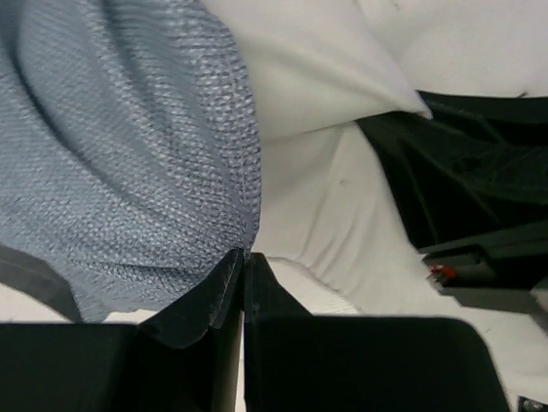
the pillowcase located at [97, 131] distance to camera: 17 cm
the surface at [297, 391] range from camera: 3 cm
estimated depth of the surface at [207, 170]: 16 cm
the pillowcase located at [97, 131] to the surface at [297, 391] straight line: 17 cm
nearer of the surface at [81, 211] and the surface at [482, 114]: the surface at [482, 114]
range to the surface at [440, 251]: 16 cm
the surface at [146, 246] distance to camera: 17 cm
